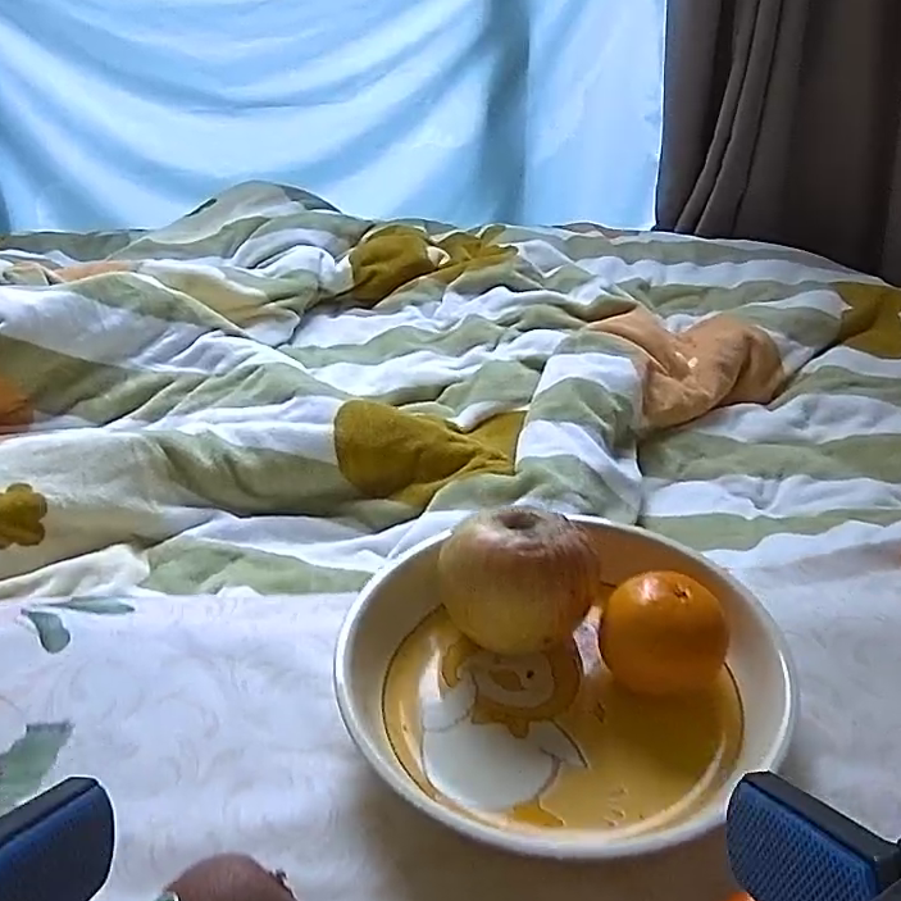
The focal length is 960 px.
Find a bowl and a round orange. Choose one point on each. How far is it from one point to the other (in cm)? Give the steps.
Bowl: at (401, 600), depth ~ 43.9 cm
Round orange: at (664, 635), depth ~ 38.9 cm
Offset in the image plane ~ 11.1 cm
Depth offset = 43.9 - 38.9 = 5.0 cm
Distance = sqrt(offset in the image plane**2 + depth offset**2) = sqrt(11.1**2 + 5.0**2) = 12.2 cm
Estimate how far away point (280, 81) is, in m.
1.384
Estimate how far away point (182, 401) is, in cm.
91.9
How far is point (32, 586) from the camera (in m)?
0.749
